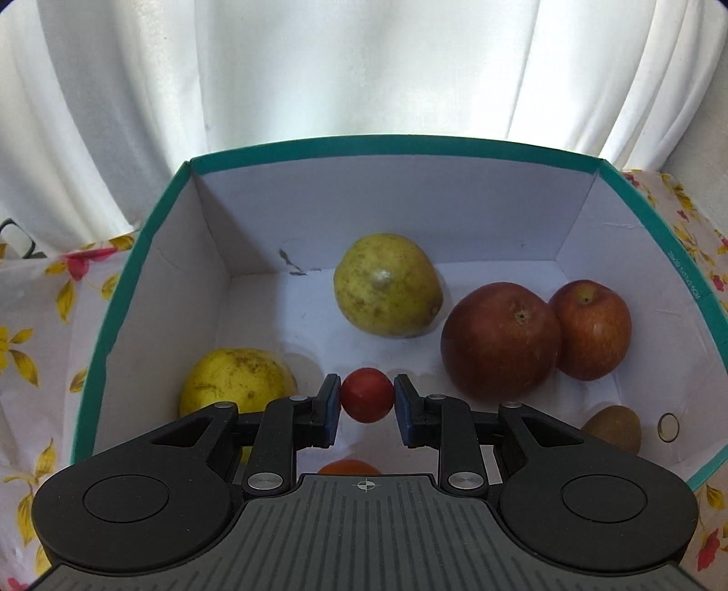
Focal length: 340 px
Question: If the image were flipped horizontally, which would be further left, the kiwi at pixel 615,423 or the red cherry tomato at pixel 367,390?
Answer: the kiwi

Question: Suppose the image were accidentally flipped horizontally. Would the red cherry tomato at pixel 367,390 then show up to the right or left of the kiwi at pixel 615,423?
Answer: right

